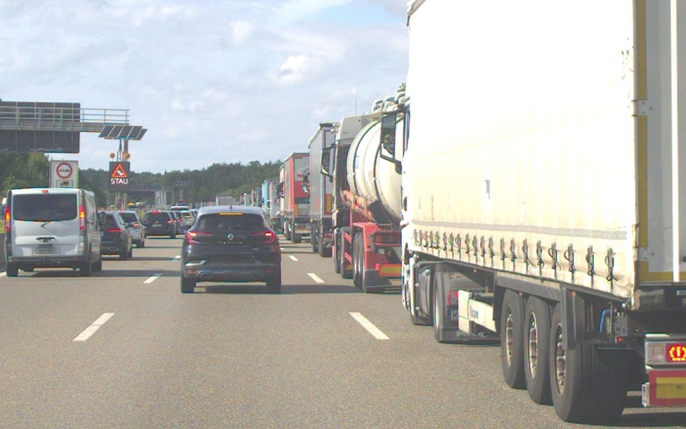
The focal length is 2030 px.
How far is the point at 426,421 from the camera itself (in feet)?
47.4

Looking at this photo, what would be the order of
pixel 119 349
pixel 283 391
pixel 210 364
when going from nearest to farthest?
pixel 283 391 → pixel 210 364 → pixel 119 349

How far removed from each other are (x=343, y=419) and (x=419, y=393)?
6.87 feet

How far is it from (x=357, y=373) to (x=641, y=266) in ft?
24.2

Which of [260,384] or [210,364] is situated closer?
[260,384]

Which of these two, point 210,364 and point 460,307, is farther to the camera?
point 460,307

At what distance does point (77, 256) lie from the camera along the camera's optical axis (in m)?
44.0

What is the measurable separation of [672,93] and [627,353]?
120 inches

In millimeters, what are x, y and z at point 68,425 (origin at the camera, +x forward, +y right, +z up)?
(14243, -1934, -1475)

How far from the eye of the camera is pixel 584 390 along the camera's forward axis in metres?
14.1

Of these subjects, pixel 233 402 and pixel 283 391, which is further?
pixel 283 391

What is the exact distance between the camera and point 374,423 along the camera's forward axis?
1437 centimetres

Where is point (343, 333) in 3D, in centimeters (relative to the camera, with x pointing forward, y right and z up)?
(2431, 1, -142)

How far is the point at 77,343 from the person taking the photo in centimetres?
2248

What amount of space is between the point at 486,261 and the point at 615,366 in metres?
7.61

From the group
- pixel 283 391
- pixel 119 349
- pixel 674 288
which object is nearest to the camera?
pixel 674 288

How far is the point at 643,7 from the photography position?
11.3 metres

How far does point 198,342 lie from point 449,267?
3.36 m

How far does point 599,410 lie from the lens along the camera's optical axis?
1388 centimetres

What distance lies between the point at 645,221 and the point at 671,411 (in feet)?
3.52

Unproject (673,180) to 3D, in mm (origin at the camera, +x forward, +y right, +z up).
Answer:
(11210, 1808, 186)

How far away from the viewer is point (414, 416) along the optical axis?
48.8 feet

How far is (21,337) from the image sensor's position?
2363cm
